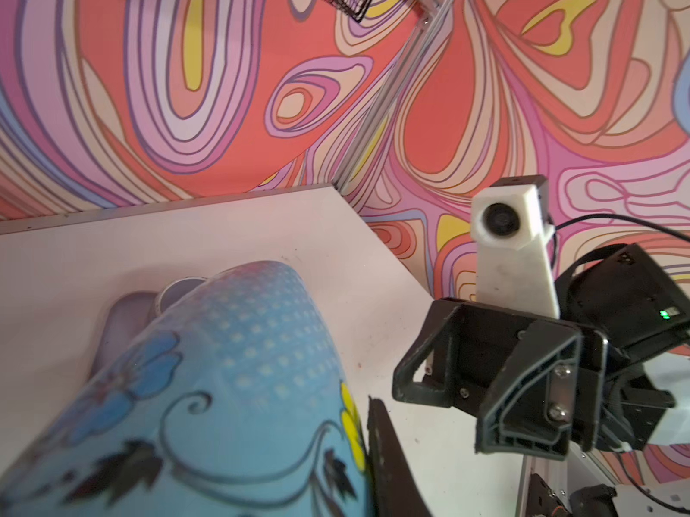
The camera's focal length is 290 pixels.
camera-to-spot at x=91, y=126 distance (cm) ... 37.6
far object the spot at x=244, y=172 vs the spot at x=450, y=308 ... spot at x=244, y=172
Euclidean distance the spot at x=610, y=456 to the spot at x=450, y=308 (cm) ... 77.0
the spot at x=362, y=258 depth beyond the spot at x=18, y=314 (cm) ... 36.2
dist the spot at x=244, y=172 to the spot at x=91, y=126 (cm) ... 25.5
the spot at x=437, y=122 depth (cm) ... 67.3
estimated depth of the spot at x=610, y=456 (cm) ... 62.1
